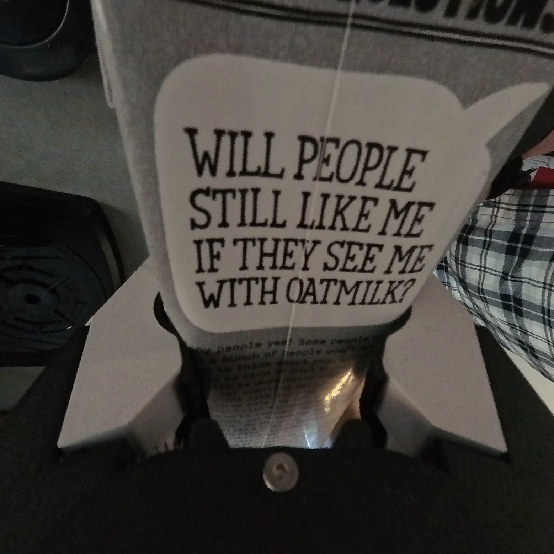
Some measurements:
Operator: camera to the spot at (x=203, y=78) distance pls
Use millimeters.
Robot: 44
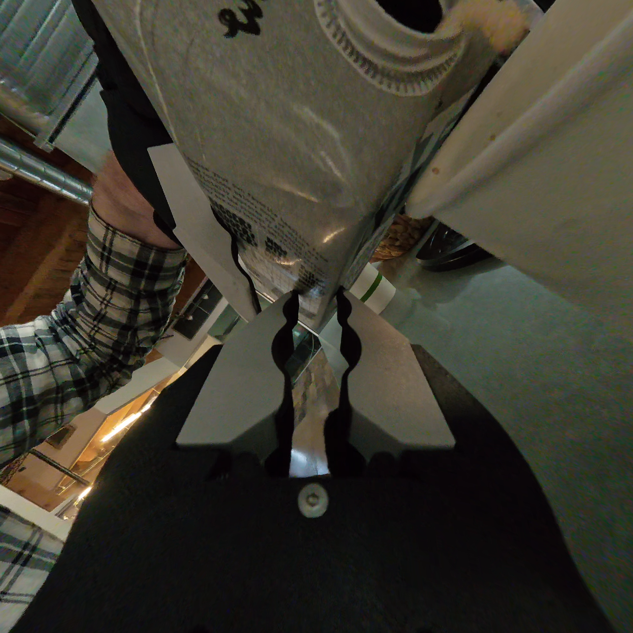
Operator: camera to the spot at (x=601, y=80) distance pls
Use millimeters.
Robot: 35
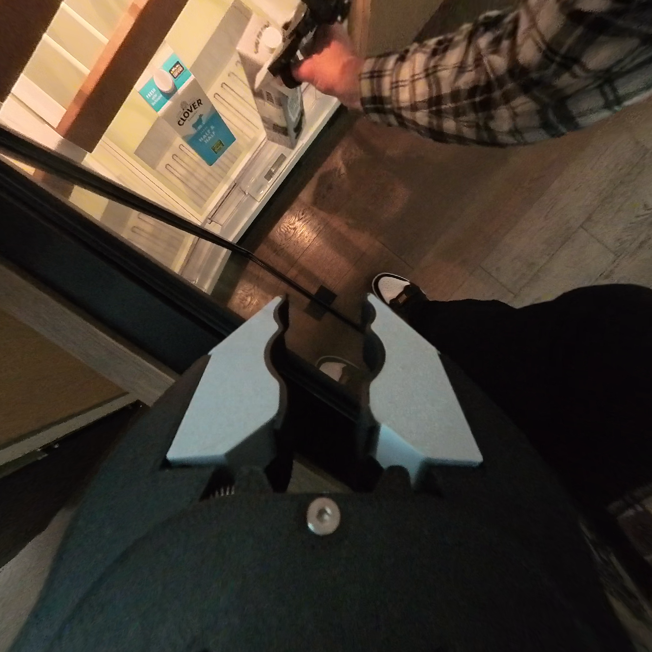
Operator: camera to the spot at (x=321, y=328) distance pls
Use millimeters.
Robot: 998
